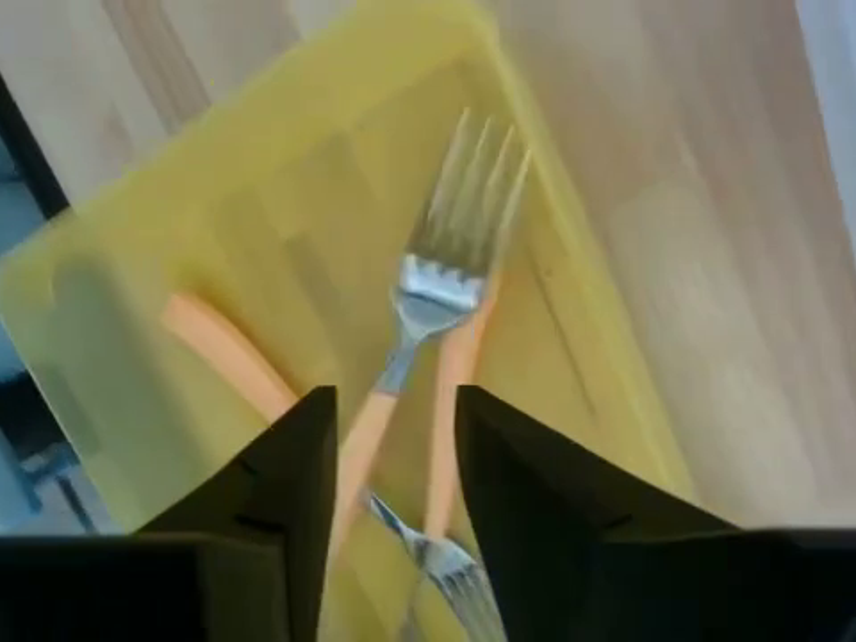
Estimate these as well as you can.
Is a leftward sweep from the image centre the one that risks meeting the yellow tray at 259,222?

Yes.

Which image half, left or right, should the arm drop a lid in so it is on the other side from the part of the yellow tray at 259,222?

Right.

